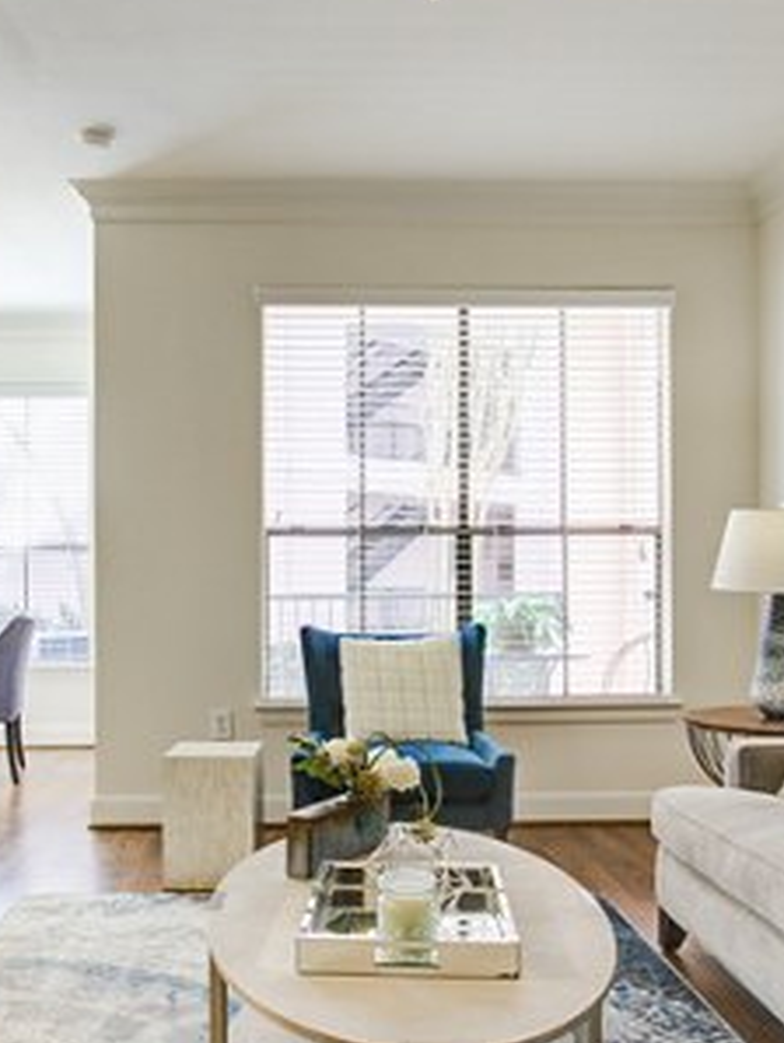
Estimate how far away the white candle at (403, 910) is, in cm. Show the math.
Edge pixels: (406, 866), (406, 943)
Actual span ≈ 12.9 cm
Apparent span = 943 - 866 = 77 px
Focal length ≈ 1010 px
Depth = focal length * actual span / apparent span = 1010 * 12.9 / 77 = 169.2 cm
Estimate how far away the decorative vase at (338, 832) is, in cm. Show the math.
Edge pixels: (286, 849), (390, 813)
Actual span ≈ 23.9 cm
Apparent span = sqrt((390 - 286)^2 + (849 - 813)^2) = 110 px
Depth = focal length * actual span / apparent span = 1010 * 23.9 / 110 = 219.4 cm
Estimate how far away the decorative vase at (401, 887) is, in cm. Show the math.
Edge pixels: (404, 824), (409, 969)
Actual span ≈ 24.3 cm
Apparent span = sqrt((409 - 404)^2 + (969 - 824)^2) = 145 px
Depth = focal length * actual span / apparent span = 1010 * 24.3 / 145 = 169.3 cm
